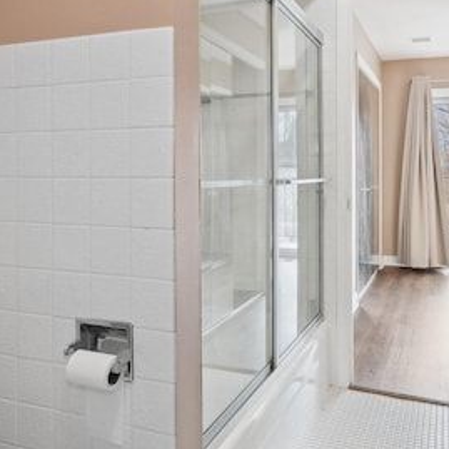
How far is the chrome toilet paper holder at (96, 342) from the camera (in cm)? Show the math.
Endpoints: (64, 351), (134, 351)
Actual size: about 15.8 cm
Apparent size = 134 - 64 = 70 px
Focal length: about 520 px
Distance = focal length * actual size / apparent size = 520 * 15.8 / 70 = 117.4 cm
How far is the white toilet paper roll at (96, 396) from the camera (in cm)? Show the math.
Endpoints: (83, 349), (121, 446)
Actual size: about 22.9 cm
Apparent size = sqrt((121 - 83)^2 + (446 - 349)^2) = 104 px
Distance = focal length * actual size / apparent size = 520 * 22.9 / 104 = 114.5 cm
